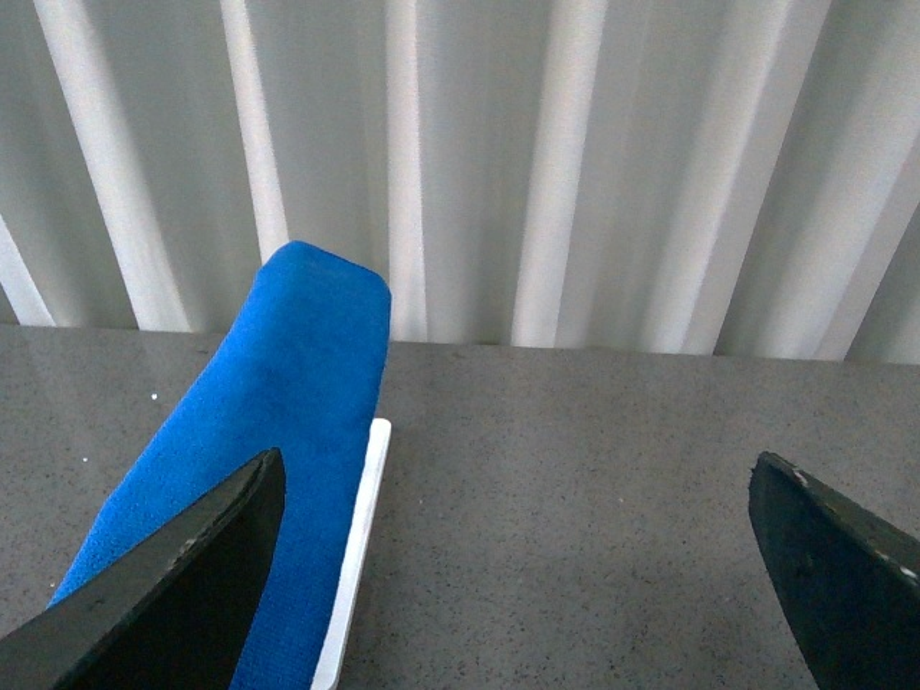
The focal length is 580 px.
Query: Looking at the gripper, is the blue towel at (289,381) off to its left or its right?
Result: Left
Query: Along the approach direction, how far must the gripper still advance to reach the blue towel (centimetres)?
Result: 20.6 cm
